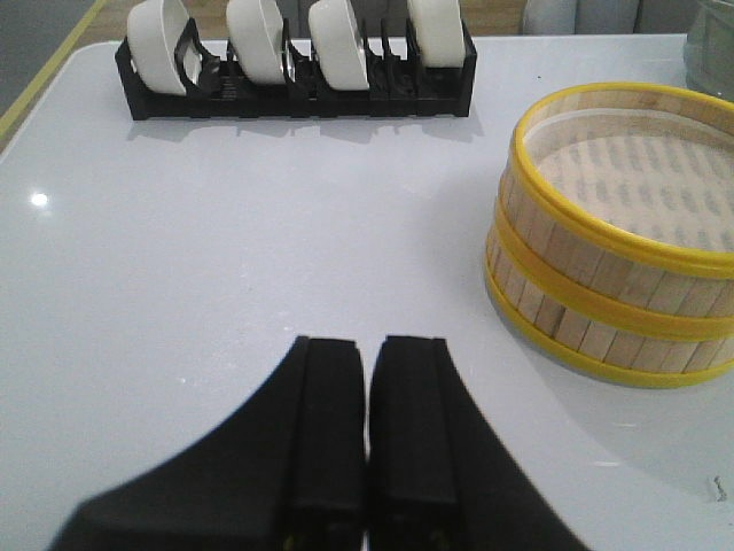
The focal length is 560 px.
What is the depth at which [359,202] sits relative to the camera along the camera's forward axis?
56.2 centimetres

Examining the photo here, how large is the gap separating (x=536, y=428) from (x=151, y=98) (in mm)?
544

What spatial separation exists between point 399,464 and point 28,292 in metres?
0.48

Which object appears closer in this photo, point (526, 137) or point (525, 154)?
point (525, 154)

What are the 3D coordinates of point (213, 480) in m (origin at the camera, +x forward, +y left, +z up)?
(0.070, 0.019, -0.028)

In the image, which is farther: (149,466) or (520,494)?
(149,466)

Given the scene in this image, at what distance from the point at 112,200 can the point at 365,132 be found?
11.10 inches

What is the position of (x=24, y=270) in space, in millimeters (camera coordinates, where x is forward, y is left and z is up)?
(486, 294, -17)

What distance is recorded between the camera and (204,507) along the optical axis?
0.07m

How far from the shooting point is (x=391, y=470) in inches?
3.05

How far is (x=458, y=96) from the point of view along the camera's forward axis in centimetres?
66.8

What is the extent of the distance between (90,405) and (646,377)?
0.39 metres

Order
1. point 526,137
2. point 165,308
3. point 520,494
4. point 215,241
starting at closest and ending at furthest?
point 520,494 → point 526,137 → point 165,308 → point 215,241

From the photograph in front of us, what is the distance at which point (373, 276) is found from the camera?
0.49 meters

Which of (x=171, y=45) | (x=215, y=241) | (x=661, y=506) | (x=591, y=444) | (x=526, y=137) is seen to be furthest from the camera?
(x=171, y=45)

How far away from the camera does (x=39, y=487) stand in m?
0.35

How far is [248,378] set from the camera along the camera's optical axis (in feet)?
1.33

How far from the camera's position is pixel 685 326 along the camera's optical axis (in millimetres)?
366

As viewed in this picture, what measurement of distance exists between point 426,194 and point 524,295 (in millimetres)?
185

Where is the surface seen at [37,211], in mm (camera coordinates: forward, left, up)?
(544, 317, 37)

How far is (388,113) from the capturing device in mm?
677

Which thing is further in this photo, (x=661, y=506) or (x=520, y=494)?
(x=661, y=506)

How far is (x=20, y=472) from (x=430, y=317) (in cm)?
30.0
